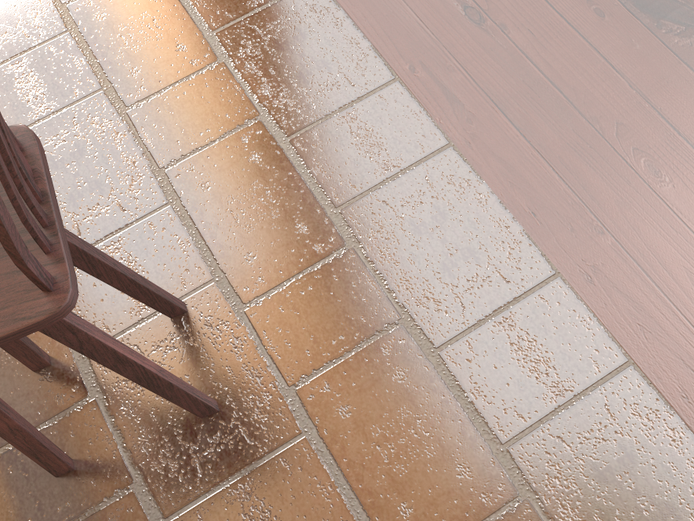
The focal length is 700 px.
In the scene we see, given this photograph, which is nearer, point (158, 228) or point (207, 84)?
point (158, 228)

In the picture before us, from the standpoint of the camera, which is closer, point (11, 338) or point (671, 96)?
point (11, 338)

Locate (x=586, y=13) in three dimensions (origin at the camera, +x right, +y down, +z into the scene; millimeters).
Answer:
(788, -812, 2299)

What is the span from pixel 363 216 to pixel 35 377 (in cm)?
102

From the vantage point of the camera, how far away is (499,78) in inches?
87.4

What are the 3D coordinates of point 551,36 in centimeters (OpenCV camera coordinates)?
(67, -73, 227)

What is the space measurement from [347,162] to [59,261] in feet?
3.85

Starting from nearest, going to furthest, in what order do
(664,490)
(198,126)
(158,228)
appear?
(664,490), (158,228), (198,126)

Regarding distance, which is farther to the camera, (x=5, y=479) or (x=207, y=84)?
(x=207, y=84)

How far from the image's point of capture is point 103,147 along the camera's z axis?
222cm

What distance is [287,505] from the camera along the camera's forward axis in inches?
68.0

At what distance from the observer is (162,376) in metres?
1.55

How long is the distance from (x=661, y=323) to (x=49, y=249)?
4.98 ft

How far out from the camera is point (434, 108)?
2188mm

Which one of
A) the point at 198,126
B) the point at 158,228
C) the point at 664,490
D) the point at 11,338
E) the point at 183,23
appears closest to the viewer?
the point at 11,338

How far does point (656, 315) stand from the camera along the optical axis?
1857 mm

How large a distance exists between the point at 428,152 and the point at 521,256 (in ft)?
1.42

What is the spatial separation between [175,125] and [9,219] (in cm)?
142

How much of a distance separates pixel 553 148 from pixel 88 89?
1.51 metres

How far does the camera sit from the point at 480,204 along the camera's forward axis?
2.04 metres

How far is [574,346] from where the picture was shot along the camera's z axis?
72.3 inches

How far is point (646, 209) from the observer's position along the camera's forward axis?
1.99 meters

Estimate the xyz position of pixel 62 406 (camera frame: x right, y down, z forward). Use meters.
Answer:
(-0.77, 0.39, 1.88)
